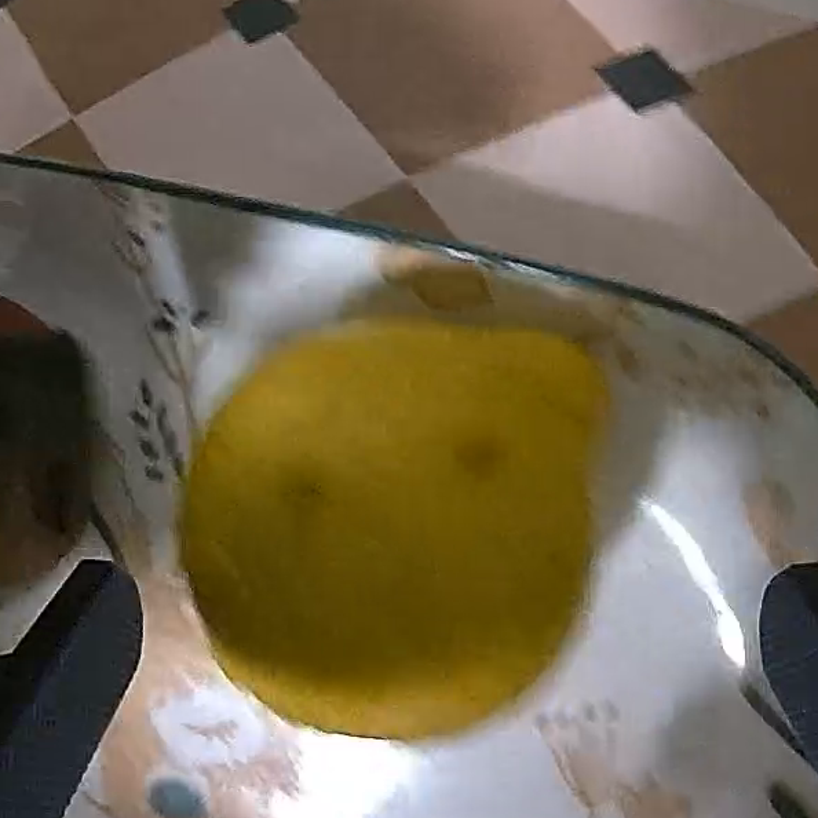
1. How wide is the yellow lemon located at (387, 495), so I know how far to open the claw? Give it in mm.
roughly 51 mm
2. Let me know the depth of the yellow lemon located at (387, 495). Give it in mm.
roughly 96 mm
